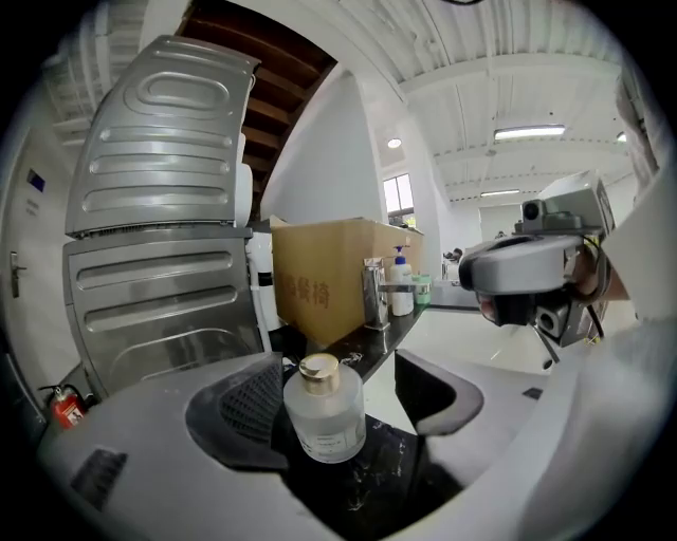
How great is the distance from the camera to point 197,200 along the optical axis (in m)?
0.32

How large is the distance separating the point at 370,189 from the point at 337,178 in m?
0.33

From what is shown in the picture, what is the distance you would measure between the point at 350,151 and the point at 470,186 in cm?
531.7

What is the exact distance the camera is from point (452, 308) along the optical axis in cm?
44.7

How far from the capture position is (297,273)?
1.955 feet

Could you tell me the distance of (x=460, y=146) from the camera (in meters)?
2.20

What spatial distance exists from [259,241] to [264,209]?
3.726 ft

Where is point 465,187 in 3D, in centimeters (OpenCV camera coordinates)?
(409.1, -264.8, 401.0)

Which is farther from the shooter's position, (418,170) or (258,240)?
(418,170)

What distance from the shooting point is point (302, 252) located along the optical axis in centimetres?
56.2

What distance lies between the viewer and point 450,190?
14.438ft

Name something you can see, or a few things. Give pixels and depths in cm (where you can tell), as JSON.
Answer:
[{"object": "brown cardboard box", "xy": [324, 280], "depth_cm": 50.3}, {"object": "gold cap", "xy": [319, 375]}, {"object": "chrome tap", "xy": [373, 294], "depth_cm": 35.6}]

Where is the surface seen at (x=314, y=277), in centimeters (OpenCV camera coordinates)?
(-8.3, 2.7, 53.1)

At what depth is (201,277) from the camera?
1.091ft

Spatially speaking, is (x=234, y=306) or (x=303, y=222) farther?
(x=303, y=222)

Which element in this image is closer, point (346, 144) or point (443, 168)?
point (346, 144)

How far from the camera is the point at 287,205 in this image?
5.356 ft

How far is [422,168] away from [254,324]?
2.02 m
